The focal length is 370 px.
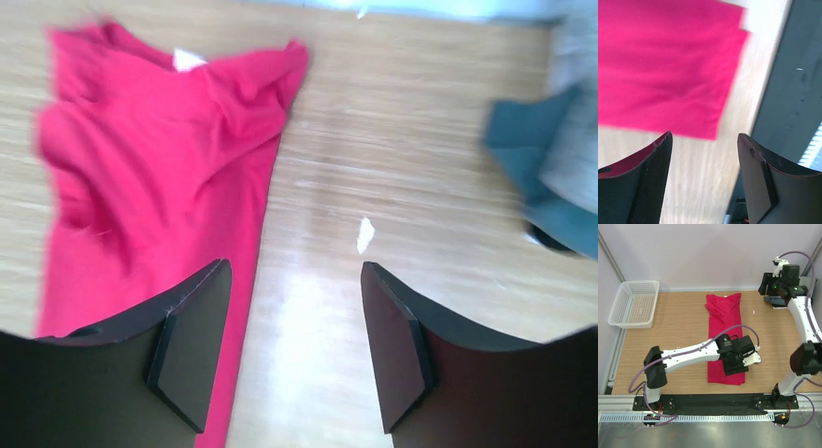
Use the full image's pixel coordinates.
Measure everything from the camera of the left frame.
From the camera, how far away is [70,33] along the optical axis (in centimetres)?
32.5

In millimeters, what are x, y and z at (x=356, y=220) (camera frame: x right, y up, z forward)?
(48, 3, 312)

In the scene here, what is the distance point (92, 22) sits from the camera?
33.6 cm

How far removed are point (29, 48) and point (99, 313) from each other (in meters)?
0.26

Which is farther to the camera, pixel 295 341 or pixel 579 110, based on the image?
pixel 295 341

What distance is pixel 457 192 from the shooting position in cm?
30.1

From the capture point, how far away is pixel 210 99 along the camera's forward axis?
31.1cm

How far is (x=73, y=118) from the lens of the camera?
1.076ft

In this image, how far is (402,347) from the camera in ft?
0.29

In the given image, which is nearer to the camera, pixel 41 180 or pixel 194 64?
pixel 194 64

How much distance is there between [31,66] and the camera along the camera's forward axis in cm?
34.5

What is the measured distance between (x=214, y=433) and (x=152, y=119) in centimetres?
28.6

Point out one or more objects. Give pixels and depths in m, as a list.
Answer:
- small white scrap [364, 236]: 0.311 m

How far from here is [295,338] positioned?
32.1 centimetres

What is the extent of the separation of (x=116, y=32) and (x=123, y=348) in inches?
14.09

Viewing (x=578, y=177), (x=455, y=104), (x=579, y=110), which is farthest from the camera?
(x=455, y=104)

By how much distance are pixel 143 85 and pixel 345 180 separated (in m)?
0.20

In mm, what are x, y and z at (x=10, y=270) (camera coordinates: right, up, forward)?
(-285, -46, 354)
